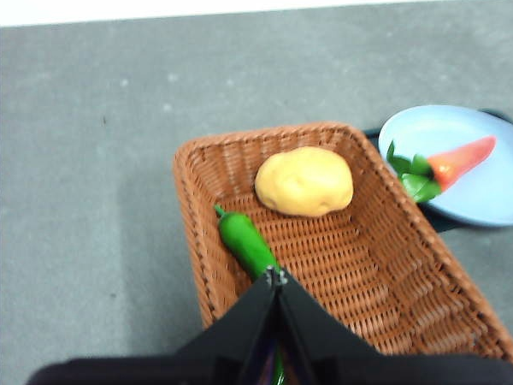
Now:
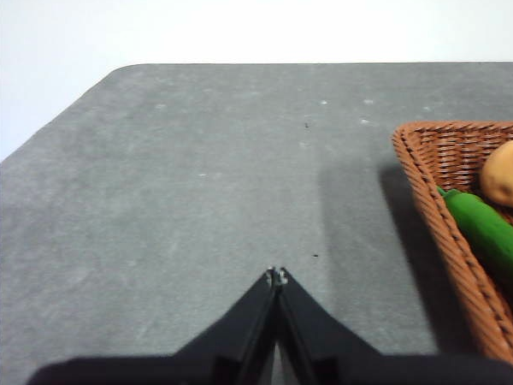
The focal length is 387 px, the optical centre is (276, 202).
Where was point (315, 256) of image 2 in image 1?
[113, 296]
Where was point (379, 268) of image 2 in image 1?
[172, 295]
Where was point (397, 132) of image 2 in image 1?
[177, 155]
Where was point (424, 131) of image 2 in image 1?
[205, 148]
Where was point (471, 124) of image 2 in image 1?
[246, 135]
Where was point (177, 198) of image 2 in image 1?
out of view
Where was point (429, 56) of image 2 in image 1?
[237, 4]
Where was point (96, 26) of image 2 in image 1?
out of view
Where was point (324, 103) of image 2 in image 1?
[125, 83]
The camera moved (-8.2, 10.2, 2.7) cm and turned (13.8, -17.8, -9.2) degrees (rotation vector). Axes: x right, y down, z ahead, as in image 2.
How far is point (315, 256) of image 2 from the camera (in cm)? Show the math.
Match in image 1: (113, 296)
Lens distortion: small
Corrected for the turn = (113, 296) rotated by (-13.8, 17.8, 9.2) degrees = (214, 371)
Parallax in y = 371 - 256 = 115 px
Pixels from centre = 371 - 202 = 169 px
Depth = (focal length * move down - pixels from centre * move ahead) / parallax = (387 * 10.2 - 169 * 2.7) / 115 = (3947.4 - 456.3) / 115 = 3491.1 / 115 = 30.4 cm
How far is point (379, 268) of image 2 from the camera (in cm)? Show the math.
Match in image 1: (172, 295)
Lens distortion: small
Corrected for the turn = (172, 295) rotated by (-13.8, 17.8, 9.2) degrees = (269, 386)
Parallax in y = 386 - 268 = 118 px
Pixels from centre = 386 - 202 = 184 px
Depth = (focal length * move down - pixels from centre * move ahead) / parallax = (387 * 10.2 - 184 * 2.7) / 118 = (3947.4 - 496.8) / 118 = 3450.6 / 118 = 29.2 cm
